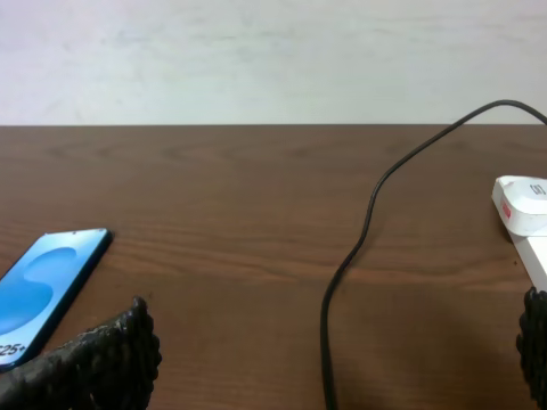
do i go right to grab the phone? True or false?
False.
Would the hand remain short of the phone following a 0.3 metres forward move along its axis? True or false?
False.
